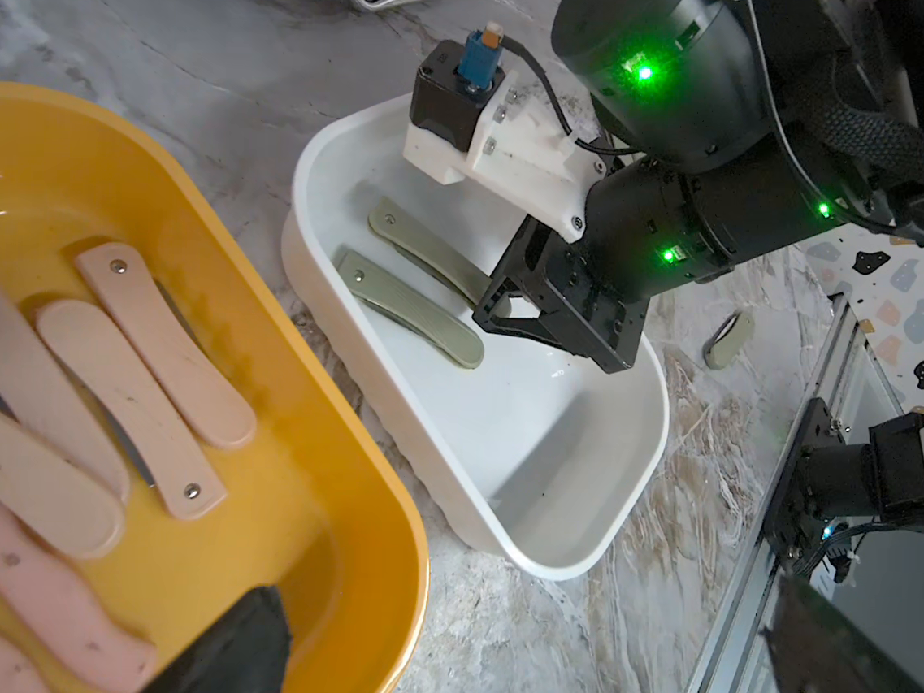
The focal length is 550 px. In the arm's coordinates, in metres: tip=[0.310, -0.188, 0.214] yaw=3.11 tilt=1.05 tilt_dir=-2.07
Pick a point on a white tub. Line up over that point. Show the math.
White tub: at (530, 440)
Going straight down, the gripper lands at: (248, 578)
Error right in the image ≈ 0.153 m
Error up in the image ≈ 0.073 m
Image right, in the arm's axes = (cos(yaw), sin(yaw)) = (cos(3.11), sin(3.11)) = (-1.000, 0.032)
Image up, in the arm's axes = (-sin(yaw), cos(yaw)) = (-0.032, -1.000)
Move = error right · image right + error up · image up = 0.153 · (-1.000, 0.032) + 0.073 · (-0.032, -1.000) = (-0.155, -0.068) m
Target = tip + move = (0.310, -0.188) + (-0.155, -0.068) = (0.155, -0.256) m
Length of the move = √((-0.155)² + (-0.068)²) = 0.169 m
Lined up before the move (within 0.02 m)? 0.169 ≥ 0.02, so no
